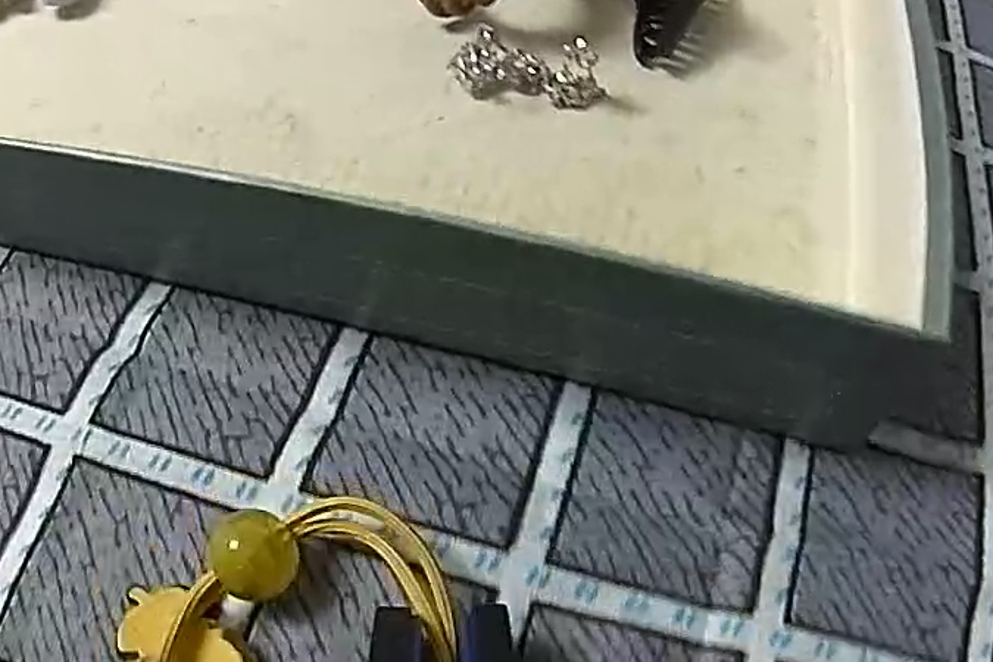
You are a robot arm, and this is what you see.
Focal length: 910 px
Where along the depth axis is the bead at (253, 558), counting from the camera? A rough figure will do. 128 mm.
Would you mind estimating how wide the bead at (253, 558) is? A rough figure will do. 13 mm.
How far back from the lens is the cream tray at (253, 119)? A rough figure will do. 181 mm.
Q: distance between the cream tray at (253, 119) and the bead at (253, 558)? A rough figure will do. 99 mm.
